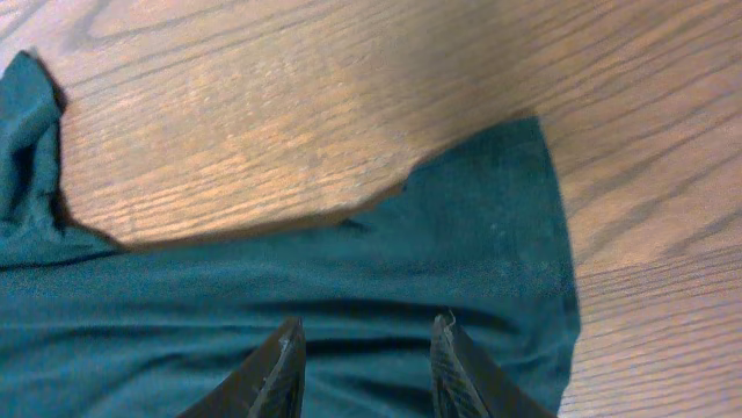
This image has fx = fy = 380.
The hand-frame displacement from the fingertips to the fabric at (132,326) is 161 mm left, 109 mm down and 125 mm forward.
